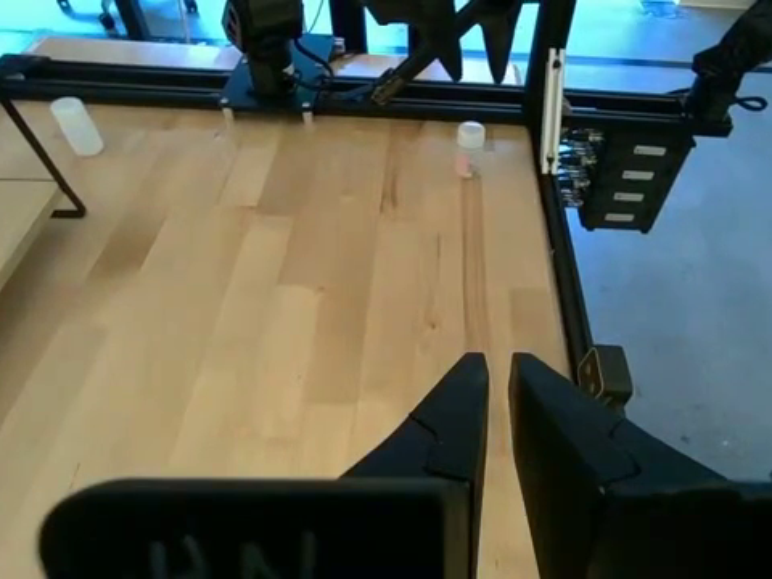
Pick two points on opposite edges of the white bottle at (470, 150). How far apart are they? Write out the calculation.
Actual span ≈ 6.8 cm
Edge pixels: (468, 178), (472, 123)
Apparent span = √((472 - 468)² + (178 - 123)²) = 55 px
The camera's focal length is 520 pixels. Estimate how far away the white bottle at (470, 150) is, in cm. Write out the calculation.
Distance = focal length · actual span / apparent span = 520 · 6.8 / 55 = 64.3 cm
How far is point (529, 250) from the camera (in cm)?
58.3
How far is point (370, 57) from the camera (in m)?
0.798
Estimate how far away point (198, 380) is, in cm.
45.3
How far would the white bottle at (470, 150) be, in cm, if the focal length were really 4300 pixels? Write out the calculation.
Distance = focal length · actual span / apparent span = 4300 · 6.8 / 55 = 531.6 cm
